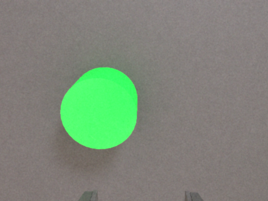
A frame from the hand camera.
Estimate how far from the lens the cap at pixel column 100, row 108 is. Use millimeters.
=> I'd estimate 153 millimeters.
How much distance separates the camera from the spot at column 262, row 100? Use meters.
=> 0.18 meters from the camera.
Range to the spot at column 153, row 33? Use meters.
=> The spot at column 153, row 33 sits about 0.17 meters away.
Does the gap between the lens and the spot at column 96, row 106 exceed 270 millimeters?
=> no
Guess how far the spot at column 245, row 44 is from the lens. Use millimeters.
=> Close to 169 millimeters.
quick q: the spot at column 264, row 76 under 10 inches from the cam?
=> yes
